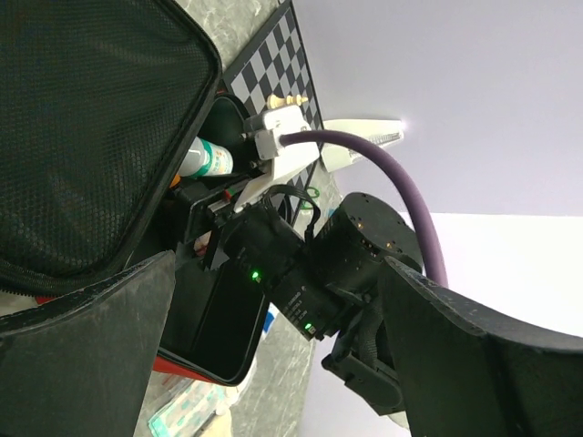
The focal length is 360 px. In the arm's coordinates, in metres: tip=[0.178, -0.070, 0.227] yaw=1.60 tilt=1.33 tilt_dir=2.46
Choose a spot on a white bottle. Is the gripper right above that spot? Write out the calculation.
White bottle: pixel (207, 158)
Spot straight below the gripper: (53, 245)
Error right in the picture ≈ 0.189 m
Error up in the picture ≈ 0.071 m
Picture right, in the arm's axes = (cos(yaw), sin(yaw)) = (cos(1.60), sin(1.60)) = (-0.029, 1.000)
Picture up, in the arm's axes = (-sin(yaw), cos(yaw)) = (-1.000, -0.029)
Move = error right × picture right + error up × picture up = 0.189 × (-0.029, 1.000) + 0.071 × (-1.000, -0.029) = (-0.076, 0.187) m
Target = tip + move = (0.178, -0.070) + (-0.076, 0.187) = (0.102, 0.117) m
Distance to move = √((-0.076)² + 0.187²) = 0.202 m
Lined up (within 0.02 m)? 0.202 ≥ 0.02, so no
